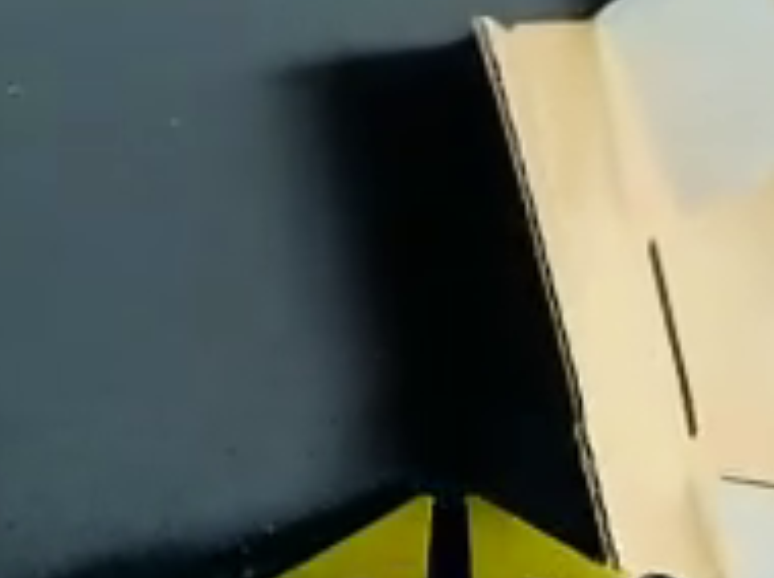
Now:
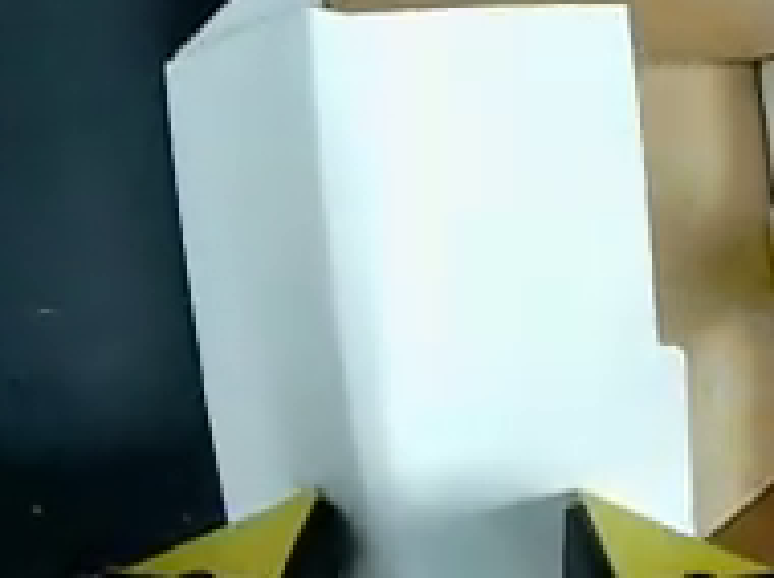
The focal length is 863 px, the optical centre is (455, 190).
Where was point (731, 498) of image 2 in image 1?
out of view
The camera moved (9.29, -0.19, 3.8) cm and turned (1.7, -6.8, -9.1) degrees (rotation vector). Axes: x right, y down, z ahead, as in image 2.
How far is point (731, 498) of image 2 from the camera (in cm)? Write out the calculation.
Match in image 1: out of view, so can't triangulate
Depth ≈ 23.0 cm
